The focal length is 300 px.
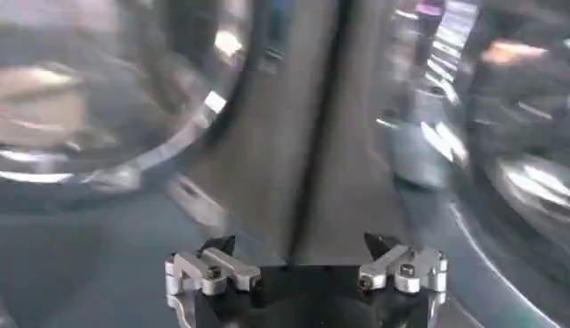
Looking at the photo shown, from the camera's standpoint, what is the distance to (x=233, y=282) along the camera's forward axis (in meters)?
0.14
